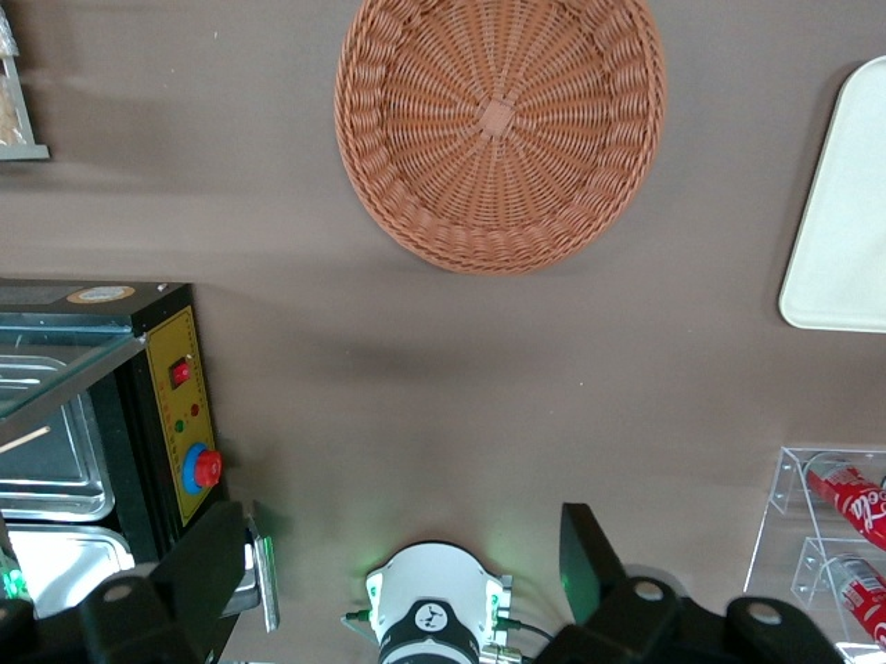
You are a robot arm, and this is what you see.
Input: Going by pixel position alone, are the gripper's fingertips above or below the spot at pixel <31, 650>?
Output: above
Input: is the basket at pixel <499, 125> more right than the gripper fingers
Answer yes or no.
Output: yes
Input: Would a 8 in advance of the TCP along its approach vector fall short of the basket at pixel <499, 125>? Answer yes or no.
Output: yes
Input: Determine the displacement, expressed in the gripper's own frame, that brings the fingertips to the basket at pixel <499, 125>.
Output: right by 2.6 in, up by 7.8 in, forward by 15.6 in
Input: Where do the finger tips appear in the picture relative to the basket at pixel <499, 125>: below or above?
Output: below
